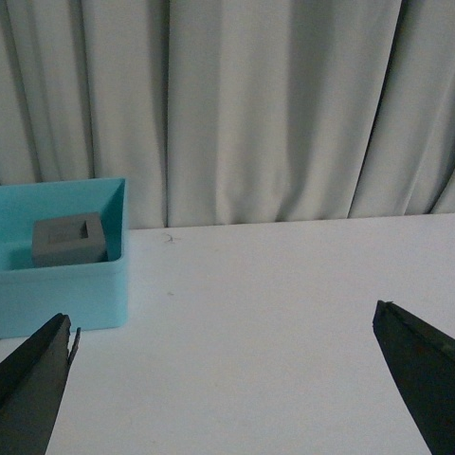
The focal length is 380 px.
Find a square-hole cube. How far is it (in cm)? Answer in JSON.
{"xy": [65, 241], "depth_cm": 47.2}
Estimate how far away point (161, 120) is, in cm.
56.2
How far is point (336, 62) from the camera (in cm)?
50.6
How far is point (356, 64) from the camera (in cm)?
50.6
